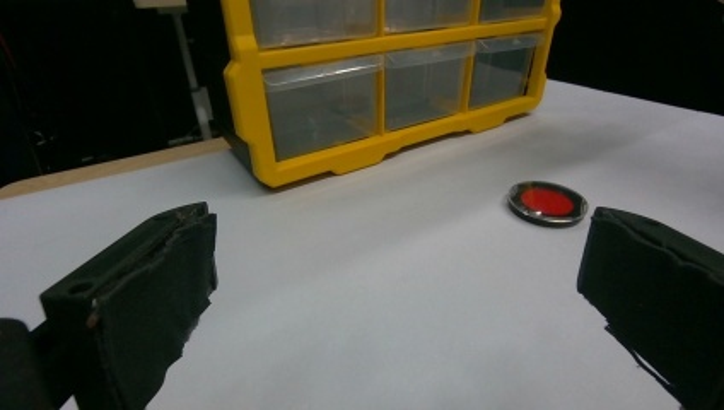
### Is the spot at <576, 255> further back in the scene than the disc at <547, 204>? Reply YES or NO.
NO.

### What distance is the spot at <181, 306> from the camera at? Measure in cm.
7.5 cm.

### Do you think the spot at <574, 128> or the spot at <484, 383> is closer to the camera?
The spot at <484, 383>.

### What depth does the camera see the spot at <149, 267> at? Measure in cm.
6.5 cm.

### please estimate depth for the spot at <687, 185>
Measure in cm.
33.6 cm.

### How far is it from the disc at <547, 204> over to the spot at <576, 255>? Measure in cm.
5.6 cm.

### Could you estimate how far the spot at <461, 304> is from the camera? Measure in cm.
22.3 cm.

